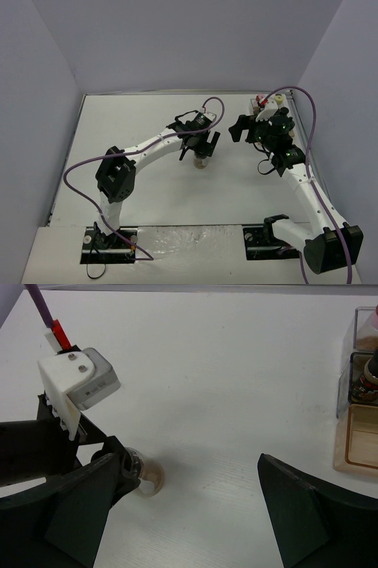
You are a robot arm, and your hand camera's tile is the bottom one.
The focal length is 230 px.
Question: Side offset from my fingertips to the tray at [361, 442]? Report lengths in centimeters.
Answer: 25.4 cm to the right, roughly.

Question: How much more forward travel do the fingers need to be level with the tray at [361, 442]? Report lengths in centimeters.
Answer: I'd say 12.0 cm.

